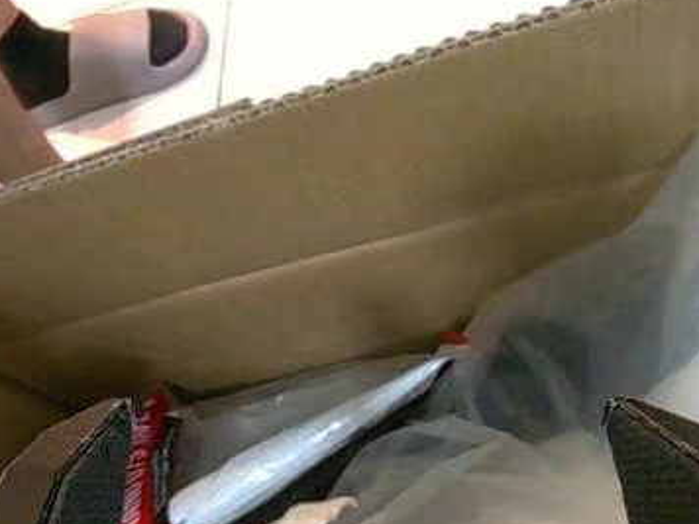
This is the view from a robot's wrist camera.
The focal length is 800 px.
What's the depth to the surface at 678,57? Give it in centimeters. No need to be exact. Roughly 20 cm.
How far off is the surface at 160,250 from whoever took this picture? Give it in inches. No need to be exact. Roughly 11 in.
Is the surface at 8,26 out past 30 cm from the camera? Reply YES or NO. YES.
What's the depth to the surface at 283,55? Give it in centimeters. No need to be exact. Roughly 83 cm.
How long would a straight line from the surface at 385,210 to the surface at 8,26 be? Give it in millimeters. Roughly 749 mm.
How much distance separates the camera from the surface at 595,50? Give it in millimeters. Roughly 195 mm.
